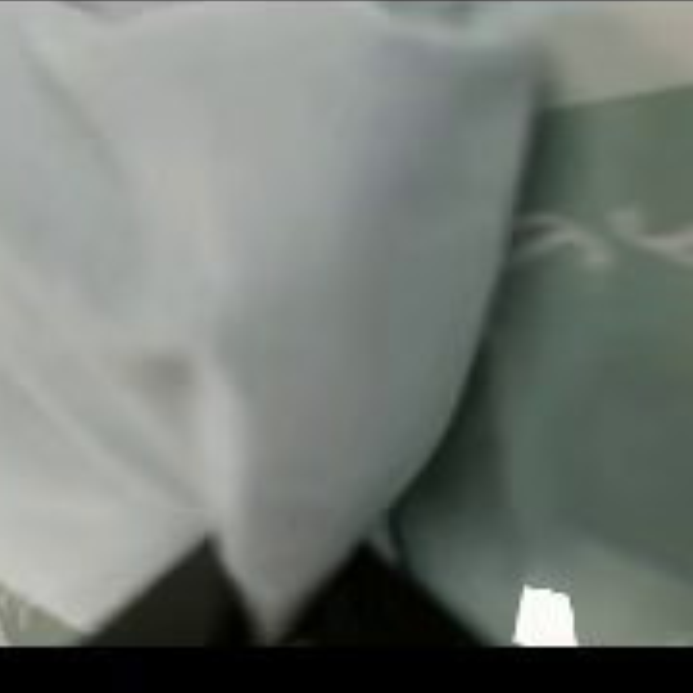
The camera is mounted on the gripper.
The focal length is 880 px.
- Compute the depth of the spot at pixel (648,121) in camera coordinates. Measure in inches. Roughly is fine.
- 4 inches
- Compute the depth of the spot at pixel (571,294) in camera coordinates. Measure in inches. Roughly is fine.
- 5 inches
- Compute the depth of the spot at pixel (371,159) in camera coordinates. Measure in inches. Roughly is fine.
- 5 inches
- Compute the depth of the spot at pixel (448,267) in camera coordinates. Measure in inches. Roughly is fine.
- 5 inches
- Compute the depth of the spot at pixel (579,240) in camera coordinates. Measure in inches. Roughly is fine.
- 5 inches
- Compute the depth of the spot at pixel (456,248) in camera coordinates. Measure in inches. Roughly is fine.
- 5 inches
